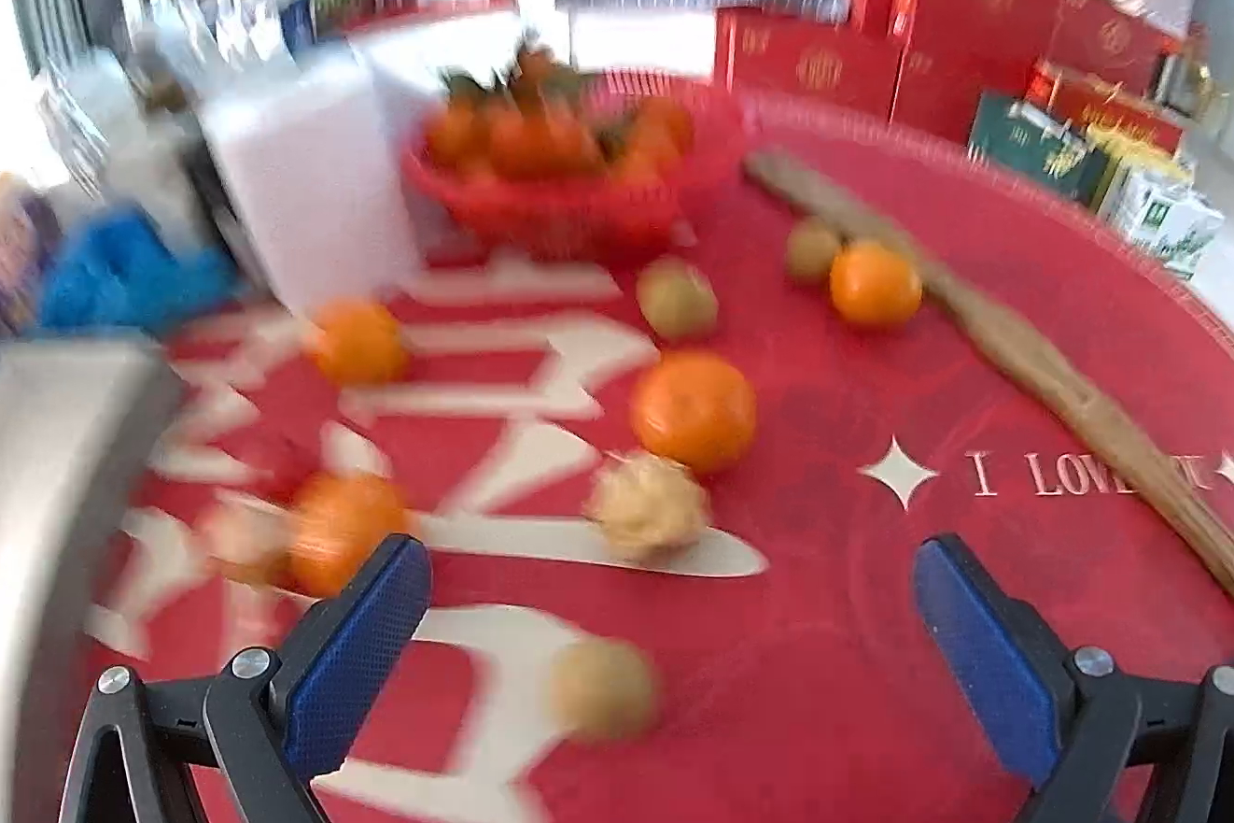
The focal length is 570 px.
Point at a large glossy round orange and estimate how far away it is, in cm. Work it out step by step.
Position in the image: (692, 405)
Edge pixels: (639, 383), (754, 435)
Size in pixels = √((754 − 639)² + (435 − 383)²) = 126 px
True size ≈ 3.7 cm
Distance = focal length × true size / size in pixels = 570 × 3.7 / 126 = 16.7 cm
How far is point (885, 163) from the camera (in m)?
0.335
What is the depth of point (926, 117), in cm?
119.2
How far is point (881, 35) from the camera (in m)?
1.182
